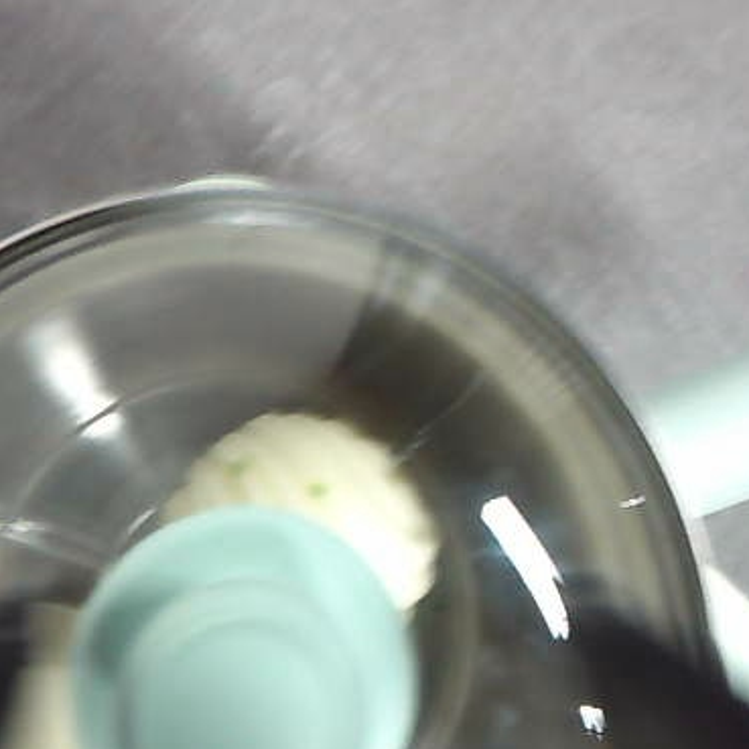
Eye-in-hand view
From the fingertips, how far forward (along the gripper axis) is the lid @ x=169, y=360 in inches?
about 2.0 inches
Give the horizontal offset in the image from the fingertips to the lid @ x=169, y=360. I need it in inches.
left 1.0 inches
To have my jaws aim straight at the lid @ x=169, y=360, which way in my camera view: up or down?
up
